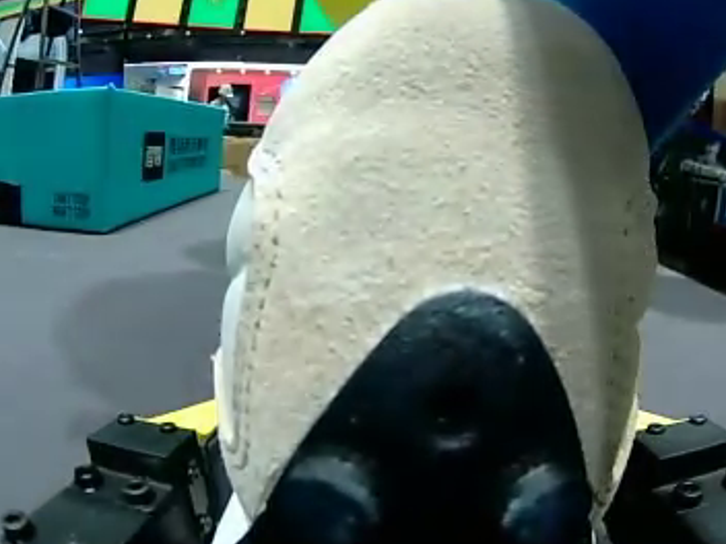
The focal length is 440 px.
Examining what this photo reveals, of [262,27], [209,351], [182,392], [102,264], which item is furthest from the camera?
[262,27]

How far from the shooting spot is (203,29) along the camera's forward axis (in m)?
4.422

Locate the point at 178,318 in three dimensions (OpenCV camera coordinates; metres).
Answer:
(-0.103, 0.026, 0.227)

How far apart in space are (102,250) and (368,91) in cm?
35.4

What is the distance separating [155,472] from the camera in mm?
65

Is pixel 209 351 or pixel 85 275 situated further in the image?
pixel 85 275

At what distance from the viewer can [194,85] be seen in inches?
175.80

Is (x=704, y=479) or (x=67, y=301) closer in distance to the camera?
(x=704, y=479)

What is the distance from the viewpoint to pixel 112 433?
0.072 meters

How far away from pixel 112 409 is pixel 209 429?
86 mm

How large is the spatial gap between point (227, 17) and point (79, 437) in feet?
17.957

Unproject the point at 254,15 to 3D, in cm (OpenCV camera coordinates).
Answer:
(-138.0, -294.4, 438.6)

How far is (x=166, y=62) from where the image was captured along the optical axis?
4493 mm

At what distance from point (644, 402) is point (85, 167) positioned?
46.6cm

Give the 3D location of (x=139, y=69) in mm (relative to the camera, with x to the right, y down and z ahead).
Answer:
(-2881, -2409, 4494)

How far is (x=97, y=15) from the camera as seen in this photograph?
3967mm

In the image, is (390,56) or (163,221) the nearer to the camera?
(390,56)

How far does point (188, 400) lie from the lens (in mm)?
157

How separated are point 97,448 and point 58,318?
179mm

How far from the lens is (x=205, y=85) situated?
4470 mm

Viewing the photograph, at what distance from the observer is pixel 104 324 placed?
0.205m

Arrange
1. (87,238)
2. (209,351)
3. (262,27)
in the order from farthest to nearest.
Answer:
(262,27) → (87,238) → (209,351)
